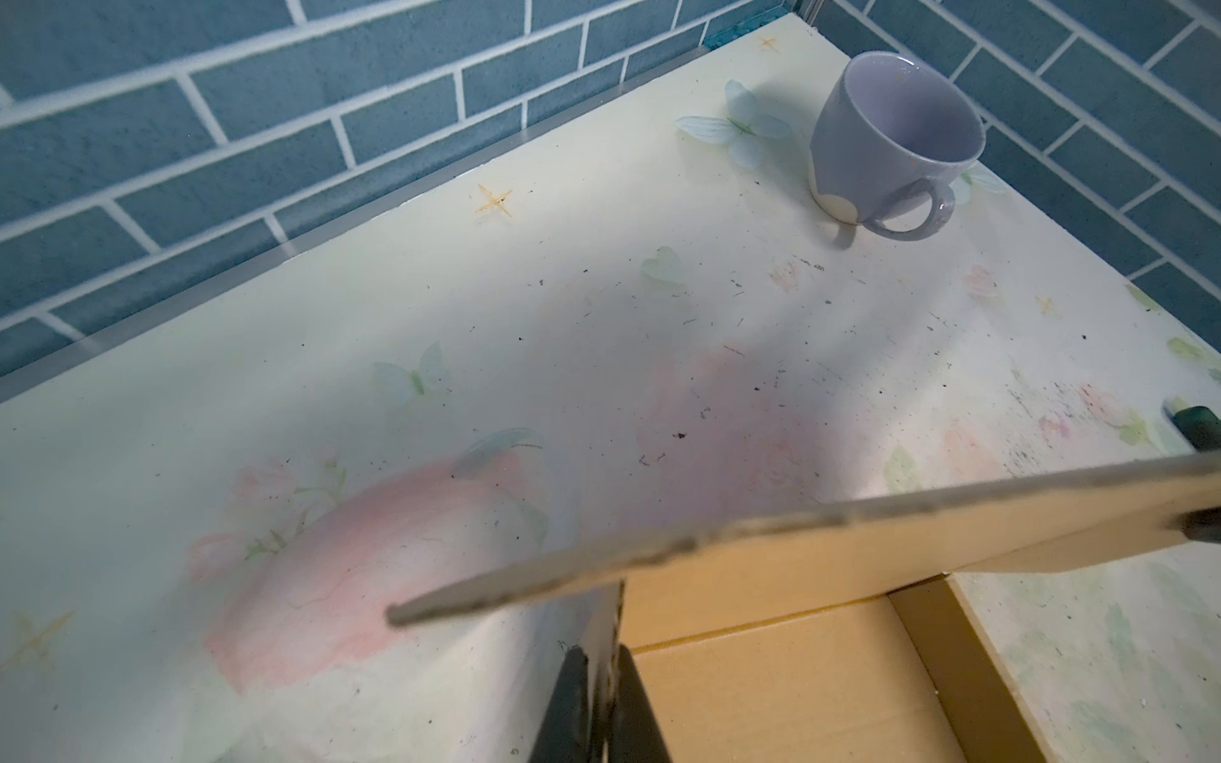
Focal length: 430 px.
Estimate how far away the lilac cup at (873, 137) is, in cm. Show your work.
Physical span ≈ 10.6 cm
Opposite edges: (821, 112), (954, 177)
Span in pixels = √((954 - 821)² + (177 - 112)²) = 148 px
Distance from the camera = focal length × physical span / span in pixels = 430 × 10.6 / 148 = 30.8 cm
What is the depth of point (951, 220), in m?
0.412
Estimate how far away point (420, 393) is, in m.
0.264
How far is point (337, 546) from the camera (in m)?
0.227
